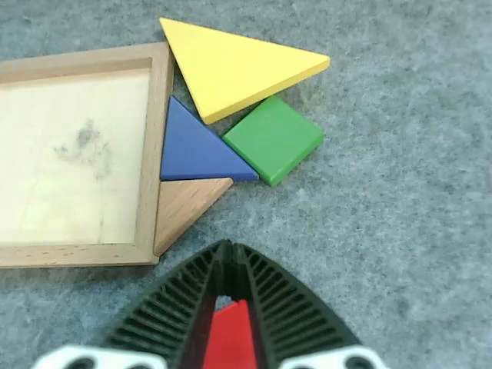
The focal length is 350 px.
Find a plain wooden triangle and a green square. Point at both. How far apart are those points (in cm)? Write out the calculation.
Plain wooden triangle: at (182, 208), depth: about 15.8 cm
Green square: at (274, 137), depth: about 16.3 cm
Difference across the image: about 5.3 cm
Depth difference = 16.3 - 15.8 = 0.5 cm
Straight-line distance = sqrt(difference across the image^2 + depth difference^2) = sqrt(5.3^2 + 0.5^2) = 5.3 cm
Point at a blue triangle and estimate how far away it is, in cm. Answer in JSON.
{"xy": [191, 146], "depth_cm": 16.8}
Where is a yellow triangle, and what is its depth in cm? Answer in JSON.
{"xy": [235, 68], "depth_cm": 17.1}
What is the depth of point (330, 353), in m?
0.076
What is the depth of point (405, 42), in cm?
18.3
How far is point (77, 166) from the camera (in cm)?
18.1
